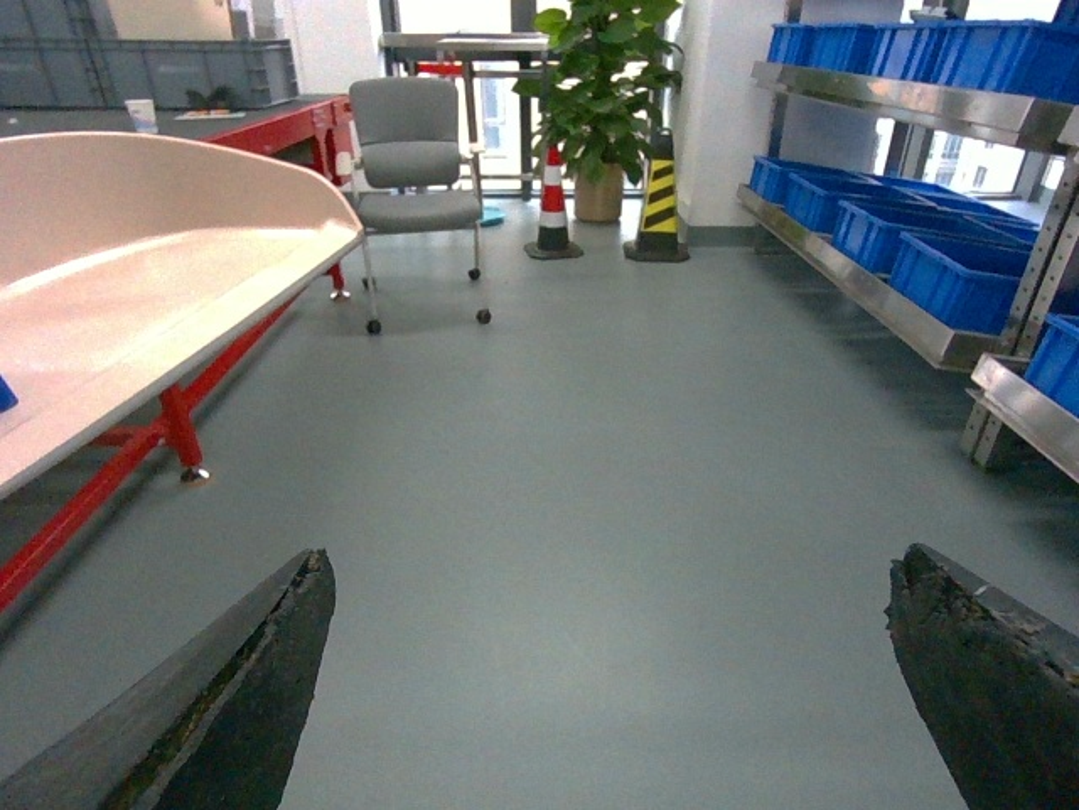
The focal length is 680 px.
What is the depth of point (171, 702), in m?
0.07
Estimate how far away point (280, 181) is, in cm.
36.8
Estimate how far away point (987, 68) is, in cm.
164.9
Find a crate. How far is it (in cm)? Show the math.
Position in the image: (1051, 380)
Endpoints: (1052, 314), (1052, 399)
Size in the image = 399 − 314 = 85 px
True size ≈ 18.5 cm
Depth = focal length × true size ÷ size in the image = 680 × 18.5 ÷ 85 = 148.0 cm
